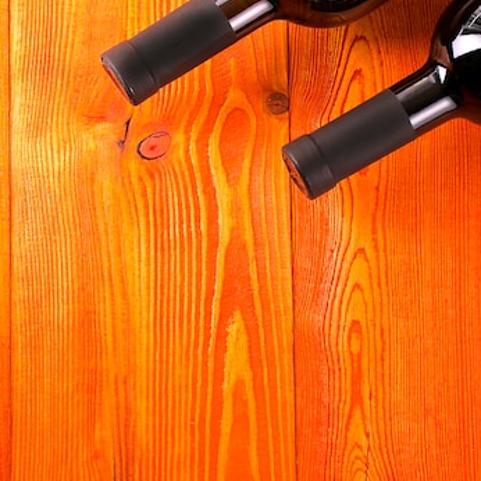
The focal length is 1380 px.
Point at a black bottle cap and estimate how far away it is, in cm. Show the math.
Position in the image: (168, 49)
Edges: (114, 81), (224, 14)
Span in pixels = √((224 − 114)² + (81 − 14)²) = 129 px
Actual span ≈ 6.7 cm
Distance from the camera = focal length × actual span ÷ span in pixels = 1380 × 6.7 ÷ 129 = 71.7 cm
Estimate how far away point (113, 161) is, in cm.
79.9
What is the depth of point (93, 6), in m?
0.81
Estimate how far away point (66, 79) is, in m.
0.80
